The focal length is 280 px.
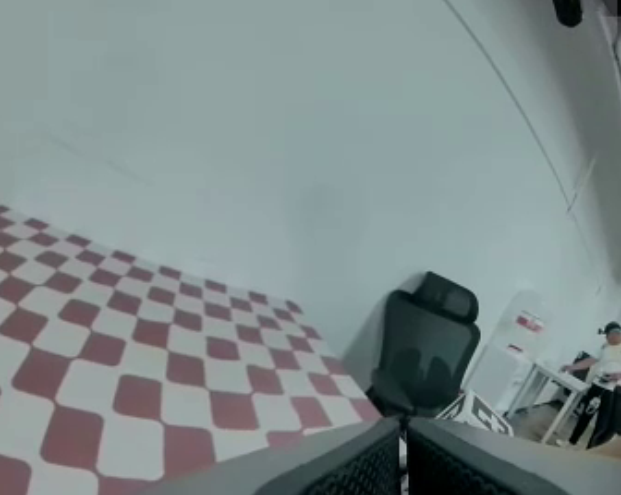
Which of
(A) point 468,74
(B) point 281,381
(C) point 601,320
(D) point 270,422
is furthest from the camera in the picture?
(C) point 601,320

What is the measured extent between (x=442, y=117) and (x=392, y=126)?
0.832ft

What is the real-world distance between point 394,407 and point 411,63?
1156 mm

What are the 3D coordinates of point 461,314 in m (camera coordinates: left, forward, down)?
(-0.672, 1.110, 0.307)

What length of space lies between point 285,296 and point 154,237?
17.79 inches

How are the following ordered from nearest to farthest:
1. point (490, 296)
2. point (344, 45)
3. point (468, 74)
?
point (344, 45), point (468, 74), point (490, 296)

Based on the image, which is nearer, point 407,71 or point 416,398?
point 407,71

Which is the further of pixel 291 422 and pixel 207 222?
pixel 207 222

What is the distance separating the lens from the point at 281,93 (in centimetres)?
81.8

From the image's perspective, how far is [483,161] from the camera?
1.140 meters

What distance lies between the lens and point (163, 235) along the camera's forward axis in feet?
2.673

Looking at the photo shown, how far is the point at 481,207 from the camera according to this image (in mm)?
1210

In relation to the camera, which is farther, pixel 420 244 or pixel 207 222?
pixel 420 244

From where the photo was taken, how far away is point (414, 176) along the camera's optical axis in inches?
41.17

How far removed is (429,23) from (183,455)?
1.391 m

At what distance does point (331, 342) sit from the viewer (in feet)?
3.644

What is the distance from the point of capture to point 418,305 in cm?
110.8

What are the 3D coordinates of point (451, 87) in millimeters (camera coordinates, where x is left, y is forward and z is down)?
(-536, 982, -686)

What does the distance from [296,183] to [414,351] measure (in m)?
0.811

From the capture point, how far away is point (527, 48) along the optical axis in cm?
103.1

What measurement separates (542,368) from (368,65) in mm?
2992

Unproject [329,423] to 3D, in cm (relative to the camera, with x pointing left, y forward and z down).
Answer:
(-1.8, 43.4, 30.4)

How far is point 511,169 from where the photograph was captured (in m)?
1.213
